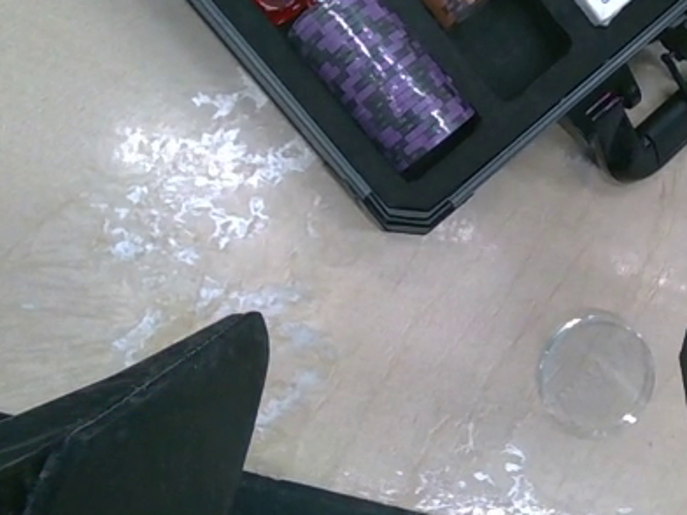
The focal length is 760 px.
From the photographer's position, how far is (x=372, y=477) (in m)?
0.358

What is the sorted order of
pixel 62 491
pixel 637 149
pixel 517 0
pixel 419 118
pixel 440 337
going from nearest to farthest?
1. pixel 62 491
2. pixel 419 118
3. pixel 517 0
4. pixel 637 149
5. pixel 440 337

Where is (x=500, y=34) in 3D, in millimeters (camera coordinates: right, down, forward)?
(66, -95, 311)

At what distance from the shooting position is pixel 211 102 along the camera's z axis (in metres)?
0.346

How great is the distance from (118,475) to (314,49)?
0.704ft

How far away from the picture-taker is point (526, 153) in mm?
354

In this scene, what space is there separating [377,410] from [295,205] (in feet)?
0.330

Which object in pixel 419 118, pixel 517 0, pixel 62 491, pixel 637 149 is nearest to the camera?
pixel 62 491

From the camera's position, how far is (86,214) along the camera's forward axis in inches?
13.63

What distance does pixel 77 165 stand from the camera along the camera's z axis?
34.5cm

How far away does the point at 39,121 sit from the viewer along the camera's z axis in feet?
1.126

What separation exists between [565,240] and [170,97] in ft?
0.626

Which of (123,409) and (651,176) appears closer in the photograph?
(123,409)

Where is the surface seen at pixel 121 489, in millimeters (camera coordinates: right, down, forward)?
(-26, 28, 101)

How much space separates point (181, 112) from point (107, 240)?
62 mm

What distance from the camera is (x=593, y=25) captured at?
0.299 meters

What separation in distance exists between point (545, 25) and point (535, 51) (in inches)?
0.47

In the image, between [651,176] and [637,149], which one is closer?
[637,149]

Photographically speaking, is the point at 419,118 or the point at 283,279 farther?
the point at 283,279

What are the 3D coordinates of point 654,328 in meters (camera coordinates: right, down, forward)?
(0.156, 0.037, 0.362)

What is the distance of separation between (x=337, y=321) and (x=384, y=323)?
0.070ft

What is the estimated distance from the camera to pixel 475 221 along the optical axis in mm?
355

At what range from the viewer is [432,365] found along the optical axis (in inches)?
14.06
